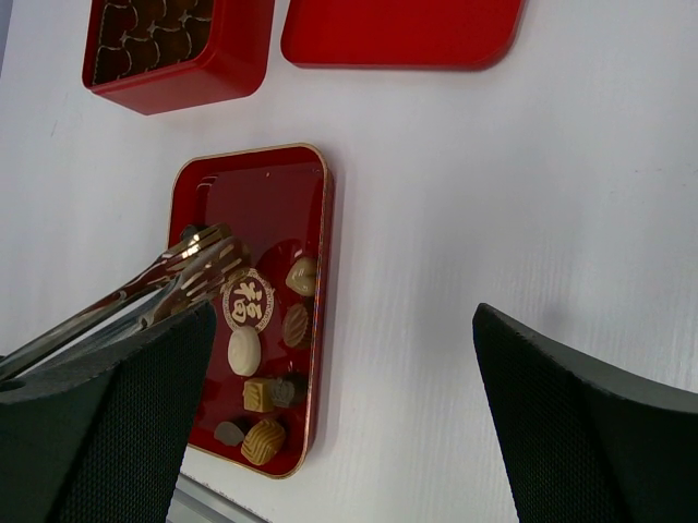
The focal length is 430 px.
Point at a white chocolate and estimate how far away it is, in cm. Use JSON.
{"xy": [243, 345], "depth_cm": 33.1}
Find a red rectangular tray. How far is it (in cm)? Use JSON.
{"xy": [229, 70], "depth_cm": 33.9}
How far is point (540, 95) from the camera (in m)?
0.248
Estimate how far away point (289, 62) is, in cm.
35.0
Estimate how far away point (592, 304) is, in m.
0.225
